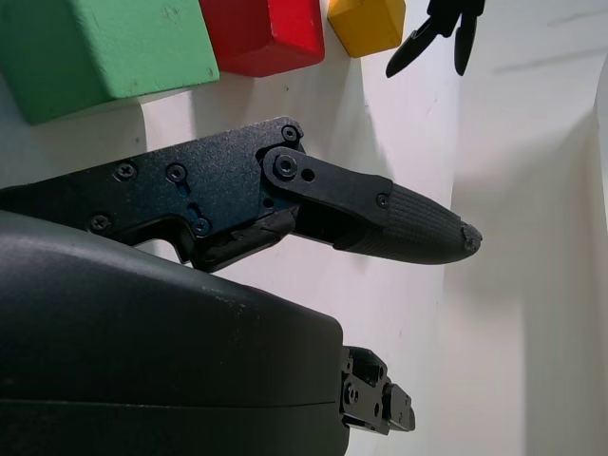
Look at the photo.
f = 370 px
> Is the surface at (256, 35) nearer the camera than the surface at (445, 309), or is it the reverse?
surface at (256, 35)
> Locate the red block with one point. If something is missing from the image, reply skip.
(261, 33)
> What is the depth value of the green block near (105, 43)? In millimeters, please. Digits only. If something is missing from the image, reply skip.
96
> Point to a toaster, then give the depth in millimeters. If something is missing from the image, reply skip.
skip
> From where this photo was taken, how far away is the surface at (415, 169)? In millimeters, please. Digits only.
497
